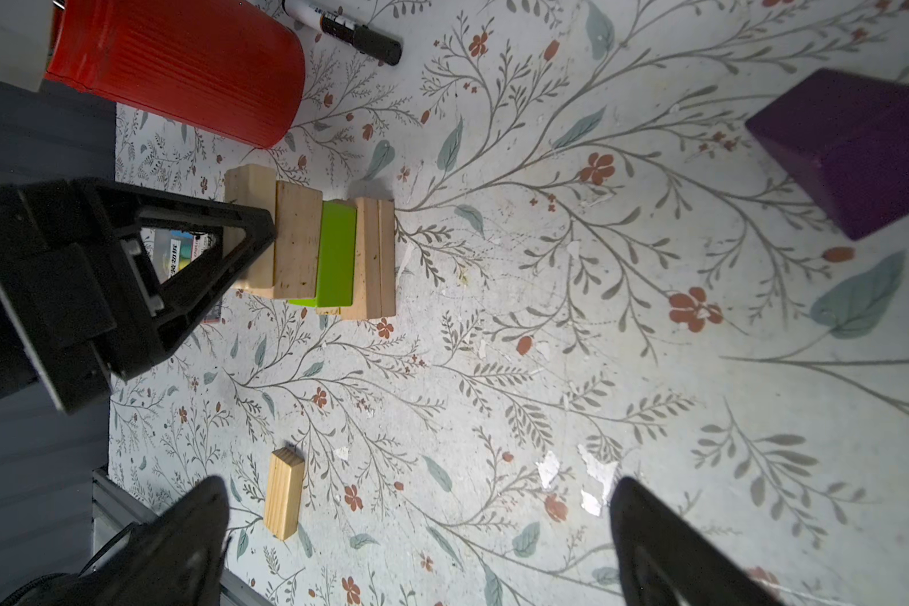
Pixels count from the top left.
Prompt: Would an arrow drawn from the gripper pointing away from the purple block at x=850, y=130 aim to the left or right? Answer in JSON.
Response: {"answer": "left"}

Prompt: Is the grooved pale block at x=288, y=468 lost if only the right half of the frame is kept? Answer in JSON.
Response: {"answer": "yes"}

